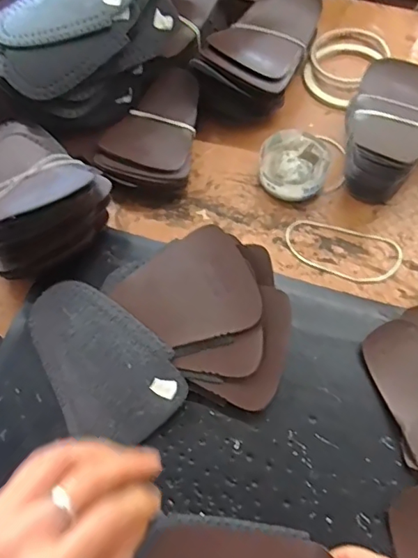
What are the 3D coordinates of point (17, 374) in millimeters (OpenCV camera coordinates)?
(-149, 74, 382)

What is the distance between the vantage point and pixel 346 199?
0.483 m

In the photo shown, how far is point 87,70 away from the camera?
0.447 m

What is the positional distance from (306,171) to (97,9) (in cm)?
24.5

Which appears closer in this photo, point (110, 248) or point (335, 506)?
point (335, 506)

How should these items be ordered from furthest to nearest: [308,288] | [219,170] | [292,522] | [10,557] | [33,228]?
[219,170]
[308,288]
[33,228]
[292,522]
[10,557]

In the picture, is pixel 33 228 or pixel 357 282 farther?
pixel 357 282

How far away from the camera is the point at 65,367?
375 mm

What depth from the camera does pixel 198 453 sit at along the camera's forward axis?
1.199 feet

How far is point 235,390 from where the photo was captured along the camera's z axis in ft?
1.219

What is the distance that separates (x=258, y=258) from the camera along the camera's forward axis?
0.396 m

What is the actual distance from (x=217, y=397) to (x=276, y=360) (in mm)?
52

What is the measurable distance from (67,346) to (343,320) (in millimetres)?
216

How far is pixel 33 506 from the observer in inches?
10.63

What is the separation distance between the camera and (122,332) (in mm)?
378

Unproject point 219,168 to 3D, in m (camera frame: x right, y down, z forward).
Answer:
(0.011, -0.111, 0.503)

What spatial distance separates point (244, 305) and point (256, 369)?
0.048 m

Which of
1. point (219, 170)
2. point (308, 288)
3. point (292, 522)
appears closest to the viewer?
point (292, 522)

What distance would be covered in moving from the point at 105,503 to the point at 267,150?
0.346 metres

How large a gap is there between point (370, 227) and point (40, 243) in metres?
0.294

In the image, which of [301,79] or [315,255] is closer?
[315,255]

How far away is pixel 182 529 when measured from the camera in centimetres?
34.2

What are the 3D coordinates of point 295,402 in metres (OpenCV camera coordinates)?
(0.064, 0.091, 0.381)
